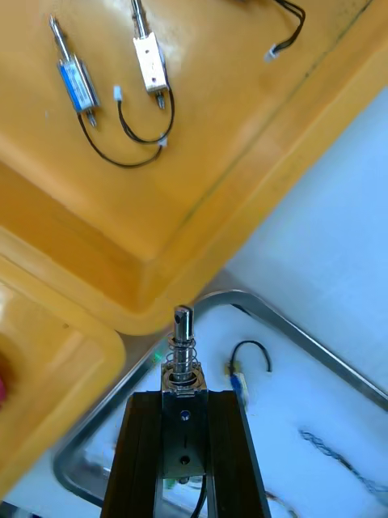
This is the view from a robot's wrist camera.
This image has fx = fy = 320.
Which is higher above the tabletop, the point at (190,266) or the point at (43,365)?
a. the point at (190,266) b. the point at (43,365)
a. the point at (190,266)
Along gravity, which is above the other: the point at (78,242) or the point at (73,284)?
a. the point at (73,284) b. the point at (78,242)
a. the point at (73,284)
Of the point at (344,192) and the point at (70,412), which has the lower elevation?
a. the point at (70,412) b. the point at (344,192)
b. the point at (344,192)
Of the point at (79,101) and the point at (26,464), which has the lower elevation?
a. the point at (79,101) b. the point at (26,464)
a. the point at (79,101)
